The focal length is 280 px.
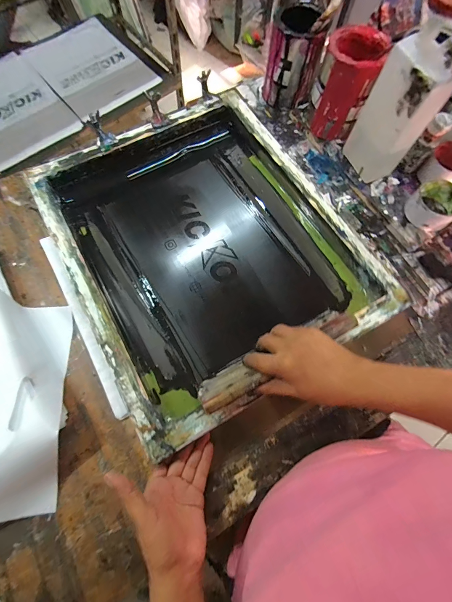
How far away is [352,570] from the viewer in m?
0.206

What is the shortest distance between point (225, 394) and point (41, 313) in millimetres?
343

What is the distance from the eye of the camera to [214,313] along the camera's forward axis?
1.591ft

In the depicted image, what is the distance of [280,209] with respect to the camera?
0.552 metres

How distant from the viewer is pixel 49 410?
0.404 m

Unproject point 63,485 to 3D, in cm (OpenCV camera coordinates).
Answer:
(-23.3, 26.6, 40.6)

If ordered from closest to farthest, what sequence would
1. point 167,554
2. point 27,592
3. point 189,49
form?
point 167,554 → point 27,592 → point 189,49

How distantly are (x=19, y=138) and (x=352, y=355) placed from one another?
1.363m

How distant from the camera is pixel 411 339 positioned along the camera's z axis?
48.6cm

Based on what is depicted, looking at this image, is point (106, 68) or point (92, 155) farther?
point (106, 68)

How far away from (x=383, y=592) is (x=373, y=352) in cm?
34.3

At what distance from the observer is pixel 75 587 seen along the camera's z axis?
37.2 centimetres

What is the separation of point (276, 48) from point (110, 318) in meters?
0.605

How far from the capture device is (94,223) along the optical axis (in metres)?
0.543

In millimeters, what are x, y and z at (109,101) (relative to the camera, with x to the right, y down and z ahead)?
(-462, -794, 1123)

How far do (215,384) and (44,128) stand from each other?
4.077 ft

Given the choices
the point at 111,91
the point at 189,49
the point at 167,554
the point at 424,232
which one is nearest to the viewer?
the point at 167,554

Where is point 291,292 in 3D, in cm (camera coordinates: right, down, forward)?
(11.6, -1.5, 49.9)

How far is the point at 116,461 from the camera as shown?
0.420 meters

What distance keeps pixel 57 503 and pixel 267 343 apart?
37.5 centimetres

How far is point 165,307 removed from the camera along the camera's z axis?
1.591ft

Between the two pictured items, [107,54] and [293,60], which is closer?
[293,60]

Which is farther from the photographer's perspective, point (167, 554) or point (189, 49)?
point (189, 49)
